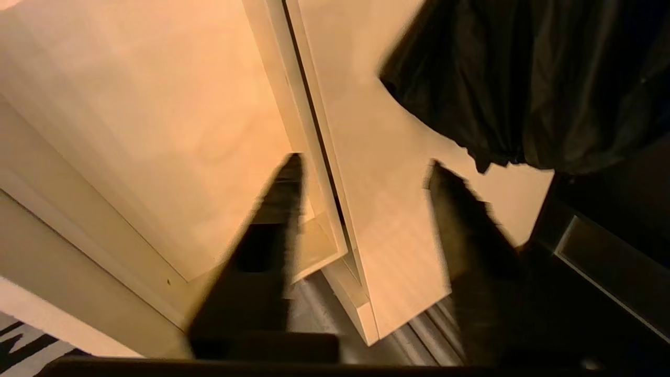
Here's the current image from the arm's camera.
Input: Could you work out the distance between the point at (70, 191) and the drawer floor at pixel (147, 104) (cm)? A rough figure will do.
Output: 9 cm
Input: What's the spatial distance between the point at (71, 264) and the point at (185, 88) (cm)? A rough figure will do.
Output: 16 cm
Input: Estimate the distance from the camera to the point at (124, 348). (in cm) A rough figure will do.
Output: 27 cm
Input: How far is the drawer floor at pixel (147, 104) from me, looking through this camera (cm)? A rough figure will do.
Output: 28 cm
Input: how far apart the point at (21, 50) and the point at (124, 348)
(in cm) A rough figure will do.
Output: 23 cm
